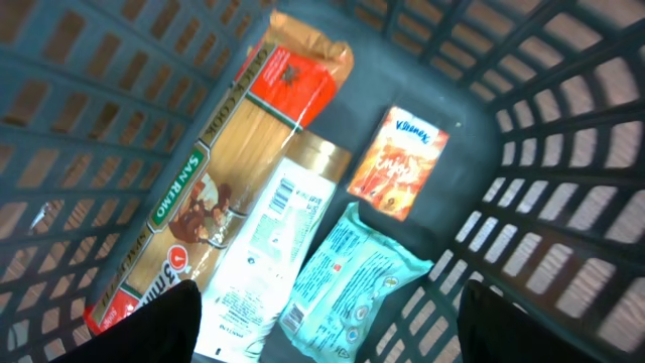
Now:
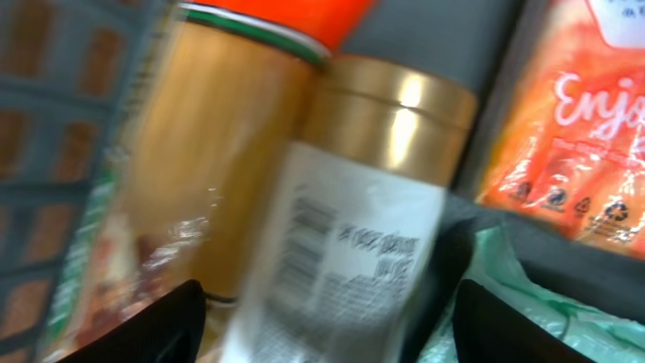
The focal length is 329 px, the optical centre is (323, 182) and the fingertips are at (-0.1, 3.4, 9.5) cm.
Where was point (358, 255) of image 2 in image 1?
[301, 201]
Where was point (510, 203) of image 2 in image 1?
[357, 192]
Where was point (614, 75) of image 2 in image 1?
[395, 155]
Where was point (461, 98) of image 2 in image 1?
[345, 153]
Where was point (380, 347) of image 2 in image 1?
[303, 235]
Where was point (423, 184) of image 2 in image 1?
[328, 180]
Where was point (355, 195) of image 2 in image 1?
[303, 179]
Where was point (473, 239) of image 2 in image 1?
[346, 206]
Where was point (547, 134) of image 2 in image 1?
[372, 170]
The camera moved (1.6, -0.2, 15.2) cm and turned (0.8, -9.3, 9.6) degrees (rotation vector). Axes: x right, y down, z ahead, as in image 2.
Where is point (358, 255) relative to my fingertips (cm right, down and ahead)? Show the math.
In image 1: (301, 201)
Lens distortion: small
Without the rotation = (301, 201) rotated by (-0.8, 9.3, -9.6) degrees = (358, 205)
Disparity in y = 205 − 255 = -50 px
Pixels from centre = 205 − 182 = 23 px
Depth = (focal length × move down − pixels from centre × move ahead) / disparity = (329 × (-0.2) − 23 × 15.2) / (-50) = (-65.8 − 349.6) / (-50) = -415.4 / (-50) = 8.3 cm
Right of the camera = (x − centre x) × depth / focal length = (358 − 323) × 8.3 / 329 = 0.9 cm
Down from the camera = (y − centre y) × depth / focal length = (255 − 182) × 8.3 / 329 = 1.8 cm
Offset = (right, down, depth) − fingertips = (0.9, 1.8, 8.3) − (-0.1, 3.4, 9.5) = (1.0, -1.6, -1.2) cm
Between the fingers? no
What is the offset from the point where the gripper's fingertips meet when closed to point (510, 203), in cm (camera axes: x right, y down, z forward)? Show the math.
In image 1: (357, 192)
Lens distortion: small
Without the rotation = (357, 192) rotated by (-0.8, 9.3, -9.6) degrees = (414, 186)
Disparity in x = 414 − 510 = -96 px
Pixels from centre = 414 − 323 = 91 px
Depth = (focal length × move right − pixels from centre × move ahead) / disparity = (329 × 1.6 − 91 × 15.2) / (-96) = (526.4 − 1383.2) / (-96) = -856.8 / (-96) = 8.9 cm
Right of the camera = (x − centre x) × depth / focal length = (510 − 323) × 8.9 / 329 = 5.1 cm
Down from the camera = (y − centre y) × depth / focal length = (203 − 182) × 8.9 / 329 = 0.6 cm
Offset = (right, down, depth) − fingertips = (5.1, 0.6, 8.9) − (-0.1, 3.4, 9.5) = (5.2, -2.8, -0.6) cm
Between the fingers? no
